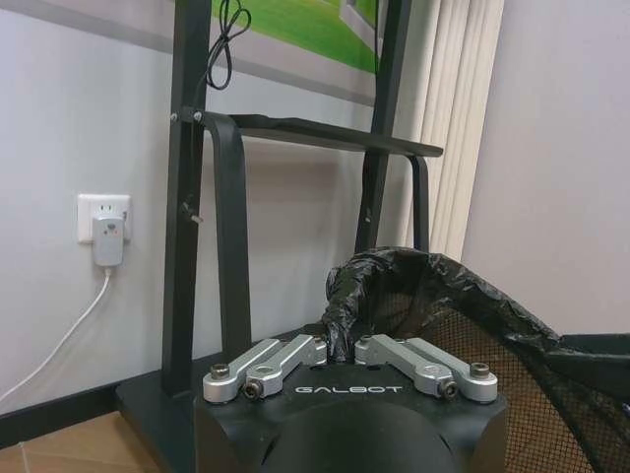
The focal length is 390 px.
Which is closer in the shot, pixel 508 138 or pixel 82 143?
pixel 82 143

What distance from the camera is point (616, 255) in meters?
1.035

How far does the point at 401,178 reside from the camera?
3.419 feet

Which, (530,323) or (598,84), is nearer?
(530,323)

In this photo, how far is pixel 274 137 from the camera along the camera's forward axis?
27.27 inches

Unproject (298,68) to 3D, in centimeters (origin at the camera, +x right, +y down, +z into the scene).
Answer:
(-4.0, -39.7, 88.4)

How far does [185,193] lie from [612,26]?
1161 mm

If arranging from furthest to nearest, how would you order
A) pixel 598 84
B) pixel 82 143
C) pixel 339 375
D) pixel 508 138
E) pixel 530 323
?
1. pixel 508 138
2. pixel 598 84
3. pixel 82 143
4. pixel 530 323
5. pixel 339 375

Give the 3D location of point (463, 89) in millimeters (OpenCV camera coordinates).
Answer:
(419, -435, 1098)

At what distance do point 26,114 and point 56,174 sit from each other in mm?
95

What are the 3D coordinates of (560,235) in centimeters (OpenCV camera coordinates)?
(71.6, -2.0, 112.6)

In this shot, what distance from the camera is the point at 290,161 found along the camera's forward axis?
93.0cm

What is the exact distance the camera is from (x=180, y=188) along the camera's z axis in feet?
2.019

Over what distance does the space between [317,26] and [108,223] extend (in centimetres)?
63.2

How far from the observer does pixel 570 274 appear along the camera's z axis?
111.6 centimetres

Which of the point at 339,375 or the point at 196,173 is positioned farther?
the point at 196,173

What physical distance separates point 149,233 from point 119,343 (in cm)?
22.4

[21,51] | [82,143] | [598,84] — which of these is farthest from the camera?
[598,84]

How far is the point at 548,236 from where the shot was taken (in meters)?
1.149

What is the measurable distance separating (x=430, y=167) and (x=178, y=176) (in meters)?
0.708

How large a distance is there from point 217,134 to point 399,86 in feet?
2.223

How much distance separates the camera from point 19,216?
598 millimetres

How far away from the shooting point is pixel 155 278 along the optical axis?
77.1 centimetres
